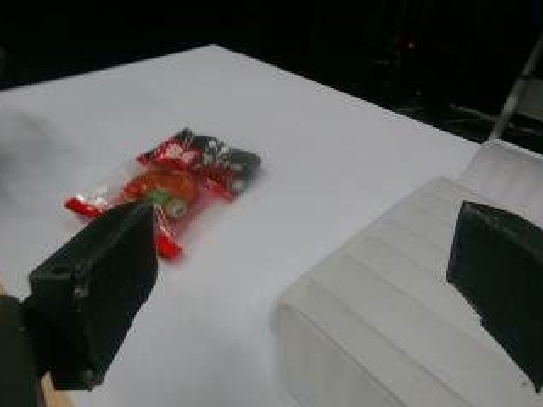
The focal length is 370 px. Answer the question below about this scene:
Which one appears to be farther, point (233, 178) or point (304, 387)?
point (233, 178)

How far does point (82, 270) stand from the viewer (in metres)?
0.062

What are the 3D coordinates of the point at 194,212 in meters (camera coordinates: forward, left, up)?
(0.326, 0.068, -0.008)

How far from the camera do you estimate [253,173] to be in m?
0.391

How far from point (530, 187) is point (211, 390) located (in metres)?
0.269

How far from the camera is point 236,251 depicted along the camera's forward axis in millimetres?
303

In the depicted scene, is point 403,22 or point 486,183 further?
point 403,22

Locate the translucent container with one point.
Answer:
(435, 280)

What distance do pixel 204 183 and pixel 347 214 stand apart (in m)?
0.138

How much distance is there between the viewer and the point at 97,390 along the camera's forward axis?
21.1cm

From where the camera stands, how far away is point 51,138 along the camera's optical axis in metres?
0.422

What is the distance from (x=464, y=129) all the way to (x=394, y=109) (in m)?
0.374

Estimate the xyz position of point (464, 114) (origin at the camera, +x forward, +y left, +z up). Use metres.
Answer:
(2.089, -1.087, 0.504)

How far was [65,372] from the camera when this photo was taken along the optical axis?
0.066 metres

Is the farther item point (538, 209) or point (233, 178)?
point (233, 178)

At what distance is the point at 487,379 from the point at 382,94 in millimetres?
1943

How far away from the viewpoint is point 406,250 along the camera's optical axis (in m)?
0.270

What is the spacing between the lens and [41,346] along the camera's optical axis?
0.209 feet
